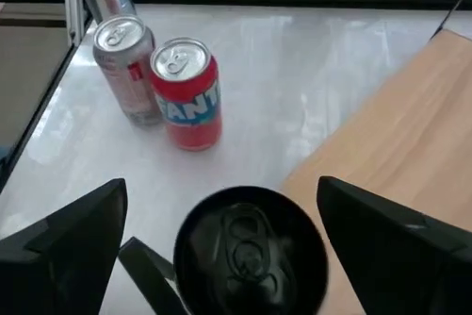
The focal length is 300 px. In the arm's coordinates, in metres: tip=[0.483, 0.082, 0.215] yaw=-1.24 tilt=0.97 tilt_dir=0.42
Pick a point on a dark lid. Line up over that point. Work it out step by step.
Dark lid: pixel (250, 250)
Going straight down, the gripper lands at: (223, 209)
Gap right in the picture ≈ 0.008 m
Gap up in the picture ≈ -0.016 m
Picture right, in the arm's axes = (cos(yaw), sin(yaw)) = (cos(-1.24), sin(-1.24)) = (0.325, -0.946)
Picture up, in the arm's axes = (-sin(yaw), cos(yaw)) = (0.946, 0.325)
Move = gap right * picture right + gap up * picture up = 0.008 * (0.325, -0.946) + (-0.016) * (0.946, 0.325) = (-0.013, -0.013) m
Target = tip + move = (0.483, 0.082) + (-0.013, -0.013) = (0.470, 0.069) m
Distance to move = sqrt((-0.013)^2 + (-0.013)^2) = 0.018 m
Lined up to begin with (within 0.02 m)? 0.018 < 0.02, so yes
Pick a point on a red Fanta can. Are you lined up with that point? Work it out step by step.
Red Fanta can: pixel (189, 92)
Going straight down, the gripper lands at: (223, 209)
Gap right in the picture ≈ -0.026 m
Gap up in the picture ≈ 0.141 m
Picture right, in the arm's axes = (cos(yaw), sin(yaw)) = (cos(-1.24), sin(-1.24)) = (0.325, -0.946)
Picture up, in the arm's axes = (-sin(yaw), cos(yaw)) = (0.946, 0.325)
Move = gap right * picture right + gap up * picture up = -0.026 * (0.325, -0.946) + 0.141 * (0.946, 0.325) = (0.125, 0.070) m
Target = tip + move = (0.483, 0.082) + (0.125, 0.070) = (0.608, 0.152) m
Distance to move = sqrt(0.125^2 + 0.070^2) = 0.143 m
Lined up (within 0.02 m)? 0.143 >= 0.02, so no
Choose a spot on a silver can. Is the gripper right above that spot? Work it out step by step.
Silver can: pixel (125, 70)
Going straight down, the gripper lands at: (223, 209)
Gap right in the picture ≈ -0.090 m
Gap up in the picture ≈ 0.184 m
Picture right, in the arm's axes = (cos(yaw), sin(yaw)) = (cos(-1.24), sin(-1.24)) = (0.325, -0.946)
Picture up, in the arm's axes = (-sin(yaw), cos(yaw)) = (0.946, 0.325)
Move = gap right * picture right + gap up * picture up = -0.090 * (0.325, -0.946) + 0.184 * (0.946, 0.325) = (0.145, 0.145) m
Target = tip + move = (0.483, 0.082) + (0.145, 0.145) = (0.628, 0.227) m
Distance to move = sqrt(0.145^2 + 0.145^2) = 0.205 m
Lined up (within 0.02 m)? 0.205 >= 0.02, so no
